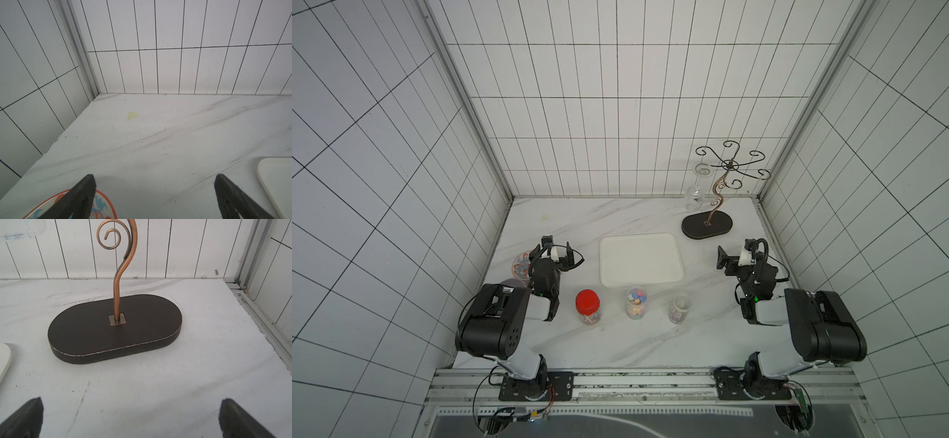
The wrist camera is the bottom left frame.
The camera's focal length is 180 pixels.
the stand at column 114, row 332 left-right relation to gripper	left
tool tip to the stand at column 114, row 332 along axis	17 cm
